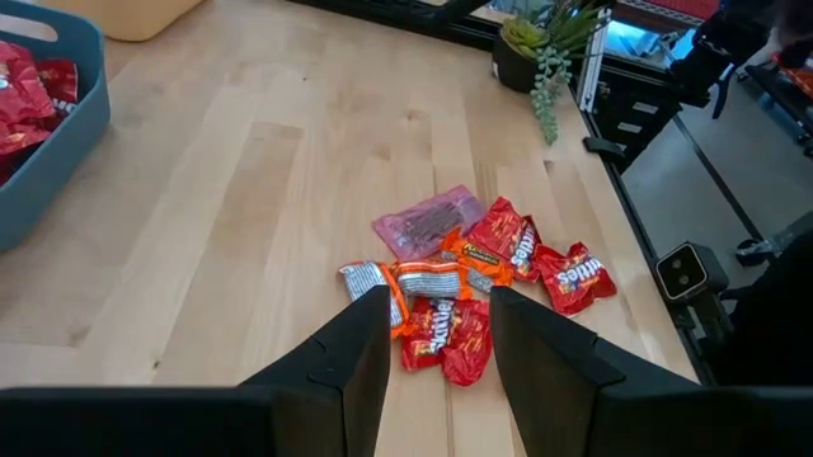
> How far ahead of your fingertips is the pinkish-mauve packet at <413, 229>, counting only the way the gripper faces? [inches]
10.2 inches along the approach axis.
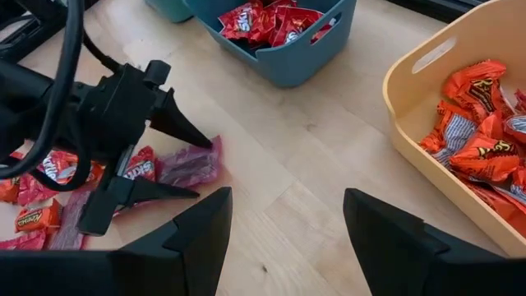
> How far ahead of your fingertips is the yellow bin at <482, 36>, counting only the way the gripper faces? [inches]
6.0 inches along the approach axis.
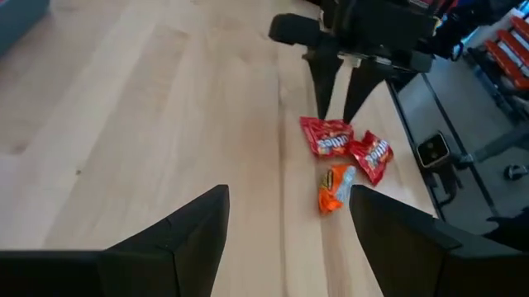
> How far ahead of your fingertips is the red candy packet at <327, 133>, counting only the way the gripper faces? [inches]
10.0 inches along the approach axis.
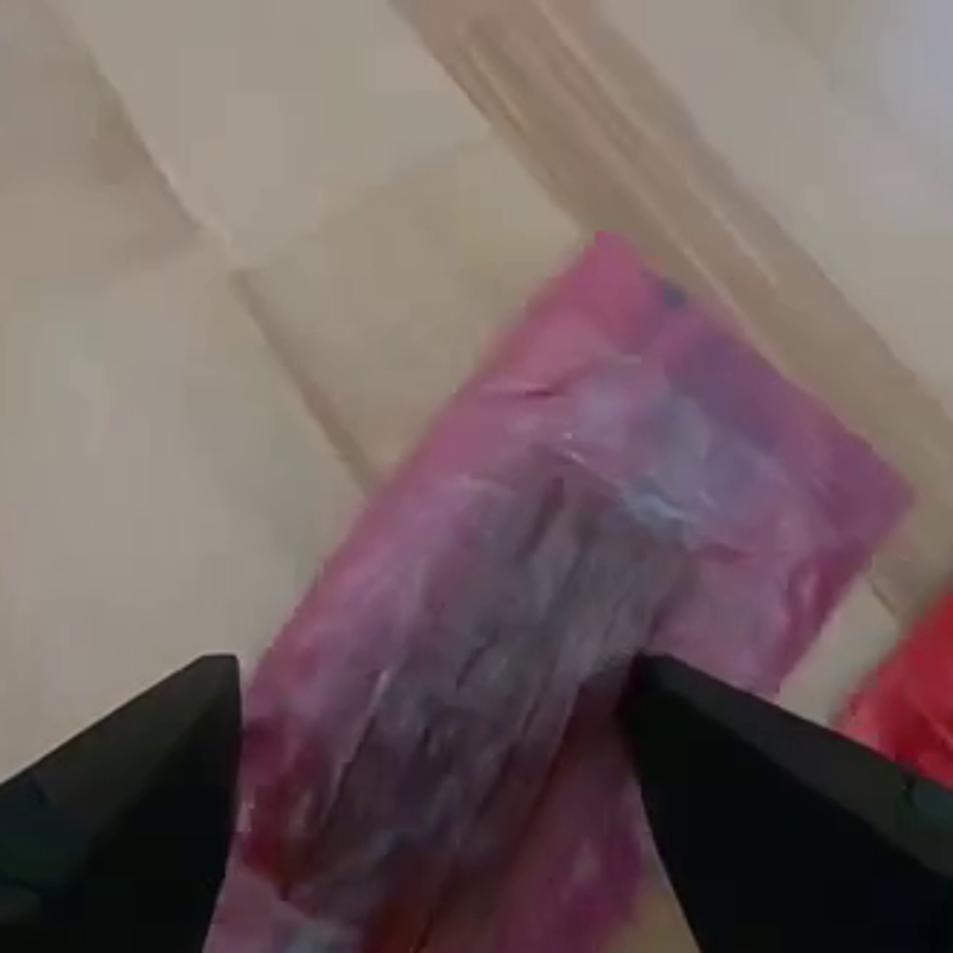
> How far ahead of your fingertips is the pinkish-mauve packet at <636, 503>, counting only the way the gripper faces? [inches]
0.6 inches along the approach axis.
